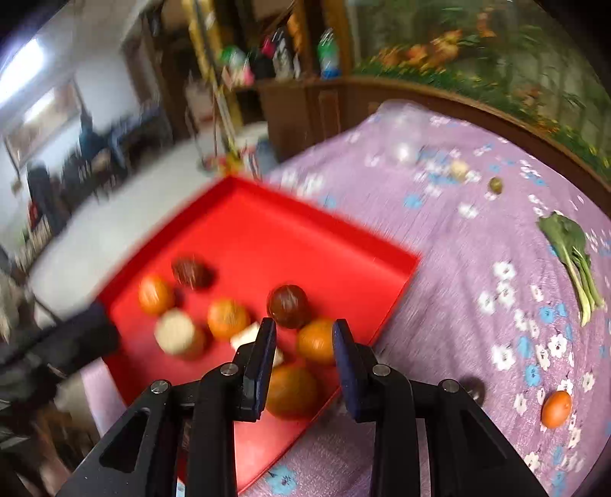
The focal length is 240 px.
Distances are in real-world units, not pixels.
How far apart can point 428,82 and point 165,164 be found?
2968 mm

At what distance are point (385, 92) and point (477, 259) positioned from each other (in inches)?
47.63

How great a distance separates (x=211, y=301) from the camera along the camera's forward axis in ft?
0.64

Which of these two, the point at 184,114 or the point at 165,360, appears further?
the point at 184,114

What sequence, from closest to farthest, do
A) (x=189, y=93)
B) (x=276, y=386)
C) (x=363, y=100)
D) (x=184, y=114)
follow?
(x=276, y=386) < (x=363, y=100) < (x=184, y=114) < (x=189, y=93)

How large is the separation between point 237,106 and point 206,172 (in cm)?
72.1

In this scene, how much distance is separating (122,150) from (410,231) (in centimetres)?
356.6

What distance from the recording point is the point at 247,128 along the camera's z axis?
5.673 feet

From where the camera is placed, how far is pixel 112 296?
0.20 m

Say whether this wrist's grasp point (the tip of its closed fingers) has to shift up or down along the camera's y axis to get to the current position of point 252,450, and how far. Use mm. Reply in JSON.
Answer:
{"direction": "down", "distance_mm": 93}

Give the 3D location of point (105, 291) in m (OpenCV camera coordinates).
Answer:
(-0.215, 0.031, 0.189)

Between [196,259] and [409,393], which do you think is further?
[196,259]

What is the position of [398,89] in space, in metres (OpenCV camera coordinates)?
(0.497, -0.896, 0.882)

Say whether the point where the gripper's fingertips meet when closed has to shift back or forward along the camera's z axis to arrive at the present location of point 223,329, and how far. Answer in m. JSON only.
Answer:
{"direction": "forward", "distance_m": 0.028}

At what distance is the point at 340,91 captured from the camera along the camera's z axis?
108.3 cm

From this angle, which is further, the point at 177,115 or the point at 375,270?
the point at 177,115

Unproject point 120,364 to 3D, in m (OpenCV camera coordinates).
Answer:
(-0.170, 0.094, 0.156)

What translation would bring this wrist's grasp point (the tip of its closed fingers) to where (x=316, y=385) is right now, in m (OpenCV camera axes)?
(0.008, 0.038, 0.001)

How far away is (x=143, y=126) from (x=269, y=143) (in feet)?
8.20

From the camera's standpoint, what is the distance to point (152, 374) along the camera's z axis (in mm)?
158

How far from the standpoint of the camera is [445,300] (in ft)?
0.57

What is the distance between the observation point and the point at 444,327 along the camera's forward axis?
0.520 ft

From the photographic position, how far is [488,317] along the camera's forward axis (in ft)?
0.50

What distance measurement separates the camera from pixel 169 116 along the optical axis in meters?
2.57

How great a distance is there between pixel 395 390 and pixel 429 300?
135 mm

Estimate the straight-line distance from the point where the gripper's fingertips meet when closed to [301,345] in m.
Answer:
0.02

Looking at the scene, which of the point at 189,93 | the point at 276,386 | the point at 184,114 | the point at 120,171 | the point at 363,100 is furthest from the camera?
the point at 189,93
